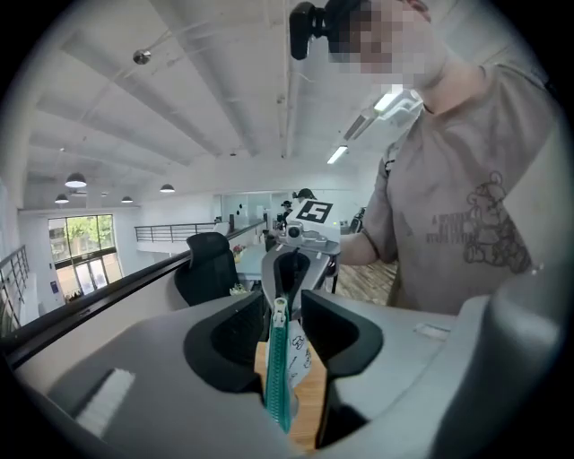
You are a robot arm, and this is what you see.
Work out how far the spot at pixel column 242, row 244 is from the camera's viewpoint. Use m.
1.855 m
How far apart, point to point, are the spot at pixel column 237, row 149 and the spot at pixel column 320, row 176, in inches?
136.2 in
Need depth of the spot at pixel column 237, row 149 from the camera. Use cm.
461.6 cm
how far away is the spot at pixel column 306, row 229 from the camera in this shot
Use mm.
224 mm
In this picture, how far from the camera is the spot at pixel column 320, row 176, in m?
5.246 m
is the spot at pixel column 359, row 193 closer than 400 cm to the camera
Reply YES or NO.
NO
